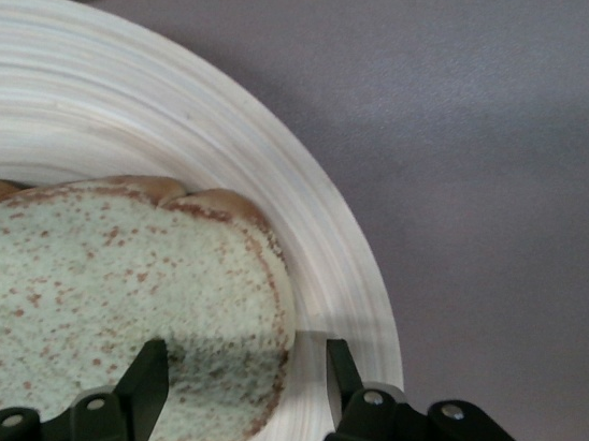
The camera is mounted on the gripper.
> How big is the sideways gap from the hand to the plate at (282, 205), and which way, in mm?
14 right
